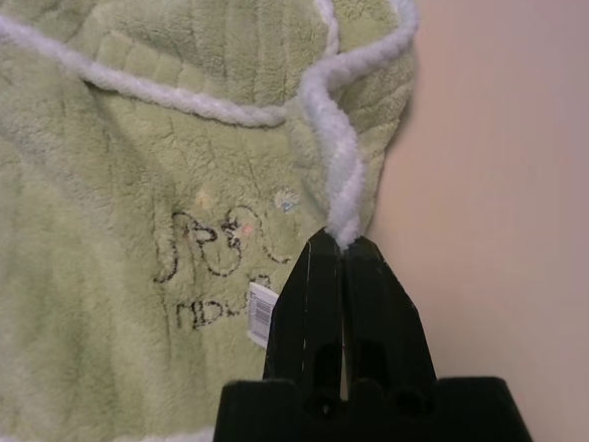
Relative to the camera, is the surface at x=546, y=413 farther off than the surface at x=360, y=269? Return a boolean. true
Could you check which is nearer to the camera, the surface at x=7, y=252 or the surface at x=552, y=321? the surface at x=7, y=252
What's the distance to the surface at x=165, y=102 from the camera position (centimetres)? 15.4 centimeters
